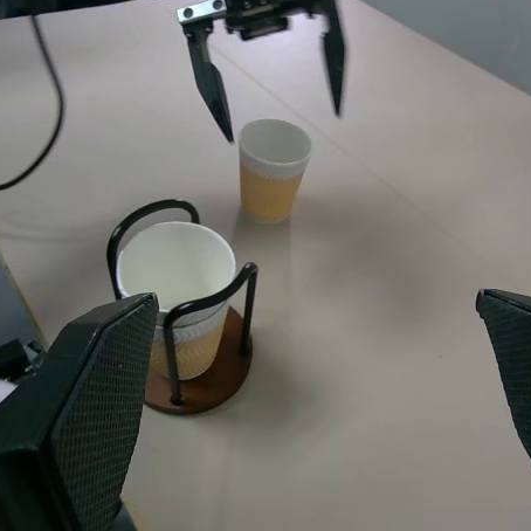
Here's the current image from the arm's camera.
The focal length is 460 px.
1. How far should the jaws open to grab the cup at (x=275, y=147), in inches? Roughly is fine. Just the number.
2
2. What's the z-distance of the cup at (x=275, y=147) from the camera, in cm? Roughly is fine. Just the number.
45
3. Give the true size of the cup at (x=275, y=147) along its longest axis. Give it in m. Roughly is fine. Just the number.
0.10
